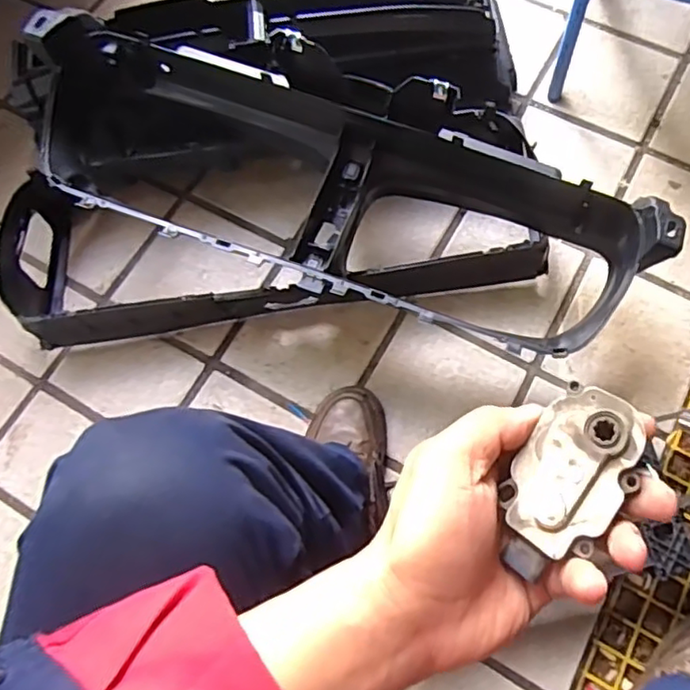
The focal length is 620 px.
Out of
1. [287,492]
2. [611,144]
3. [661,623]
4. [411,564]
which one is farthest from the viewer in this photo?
[611,144]

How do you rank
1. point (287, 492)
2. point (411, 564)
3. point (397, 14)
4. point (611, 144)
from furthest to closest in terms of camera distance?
point (611, 144)
point (397, 14)
point (287, 492)
point (411, 564)

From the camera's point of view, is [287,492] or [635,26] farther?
[635,26]

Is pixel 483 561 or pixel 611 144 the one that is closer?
pixel 483 561

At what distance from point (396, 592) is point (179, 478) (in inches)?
5.67

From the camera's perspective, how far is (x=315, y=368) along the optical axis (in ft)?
3.12

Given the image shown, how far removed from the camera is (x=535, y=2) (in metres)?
1.08

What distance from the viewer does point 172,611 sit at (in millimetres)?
303

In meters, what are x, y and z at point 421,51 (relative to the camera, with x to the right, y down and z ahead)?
(0.117, -0.450, 0.897)

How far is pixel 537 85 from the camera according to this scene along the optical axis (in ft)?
3.35

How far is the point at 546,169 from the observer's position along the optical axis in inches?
29.70

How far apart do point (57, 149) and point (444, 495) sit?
0.77 metres

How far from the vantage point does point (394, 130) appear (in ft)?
2.64

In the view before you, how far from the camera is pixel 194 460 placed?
38.1cm

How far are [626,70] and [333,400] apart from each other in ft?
2.52

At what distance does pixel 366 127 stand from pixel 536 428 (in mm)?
605

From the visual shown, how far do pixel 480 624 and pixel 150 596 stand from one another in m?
0.15

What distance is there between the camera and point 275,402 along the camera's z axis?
96.3cm

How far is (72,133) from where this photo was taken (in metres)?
0.87

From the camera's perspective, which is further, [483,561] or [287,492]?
[287,492]

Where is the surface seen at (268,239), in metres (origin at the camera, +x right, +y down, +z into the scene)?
(-0.116, -0.171, 1.003)

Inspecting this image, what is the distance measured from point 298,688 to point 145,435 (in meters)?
0.17

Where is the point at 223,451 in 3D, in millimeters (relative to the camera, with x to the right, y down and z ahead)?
(-69, 61, 399)
